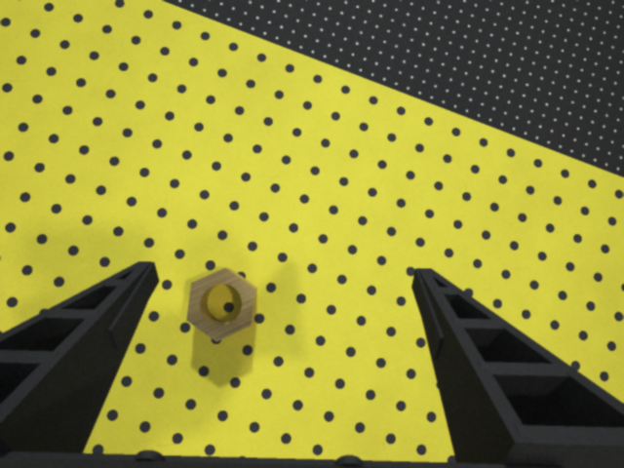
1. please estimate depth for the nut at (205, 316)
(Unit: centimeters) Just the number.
22.1
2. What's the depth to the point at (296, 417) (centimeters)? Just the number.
23.4
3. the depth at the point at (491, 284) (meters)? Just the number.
0.252
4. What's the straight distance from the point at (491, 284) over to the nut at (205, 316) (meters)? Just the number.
0.193
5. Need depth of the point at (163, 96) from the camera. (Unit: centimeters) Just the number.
25.2
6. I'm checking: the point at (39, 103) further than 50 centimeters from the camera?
no
